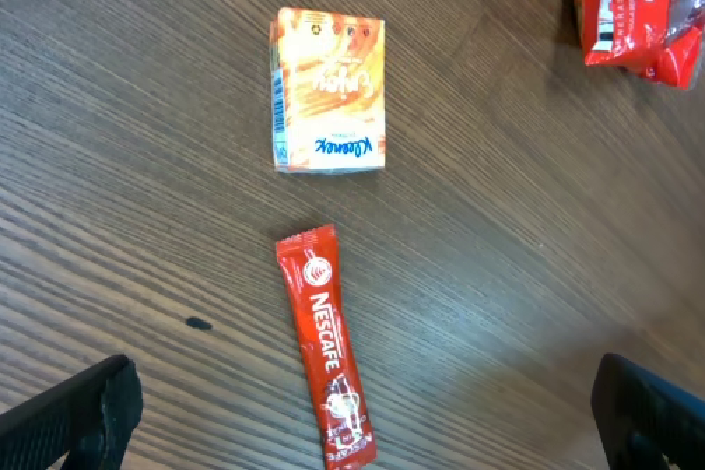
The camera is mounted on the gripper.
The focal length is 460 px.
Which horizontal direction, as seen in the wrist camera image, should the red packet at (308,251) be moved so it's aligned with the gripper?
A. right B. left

A

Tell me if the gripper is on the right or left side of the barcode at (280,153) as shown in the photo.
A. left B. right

B

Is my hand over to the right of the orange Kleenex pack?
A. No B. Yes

B

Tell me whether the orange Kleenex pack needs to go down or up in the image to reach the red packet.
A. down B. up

A

